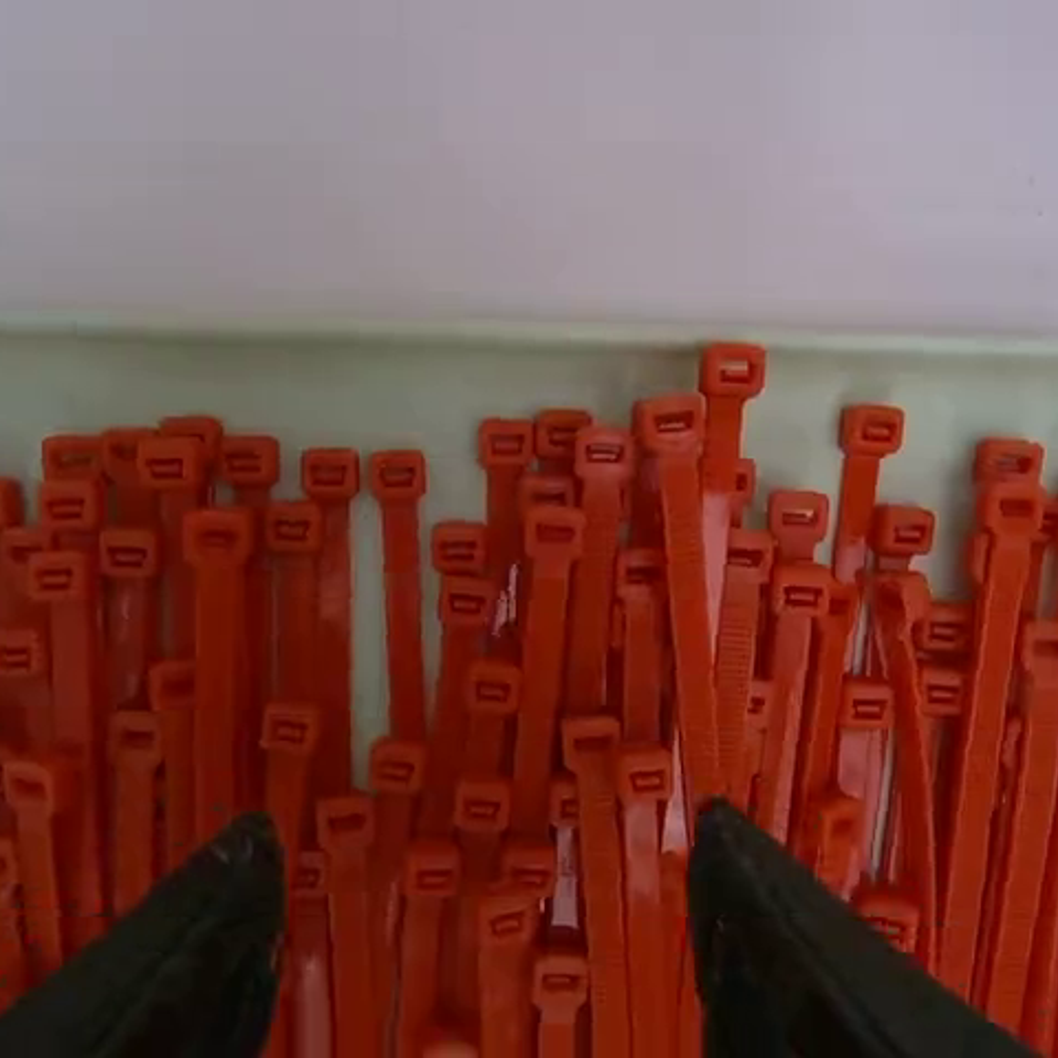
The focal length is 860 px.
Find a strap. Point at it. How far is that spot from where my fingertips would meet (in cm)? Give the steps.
Where the fingertips would meet: pixel (488, 849), depth ≈ 9.5 cm
Strap: pixel (400, 472), depth ≈ 14.5 cm
Ahead = object depth − fingertip depth = 14.5 − 9.5 = 5.0 cm
Right of the fingertips ≈ -1.5 cm
Down from the fingertips ≈ -4.5 cm
Total distance = √(ahead² + right² + down²) = √(5.0² + (-1.5)² + (-4.5)²) = 6.9 cm
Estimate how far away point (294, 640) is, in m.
0.144
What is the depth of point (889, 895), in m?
0.145
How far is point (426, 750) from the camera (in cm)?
14.3
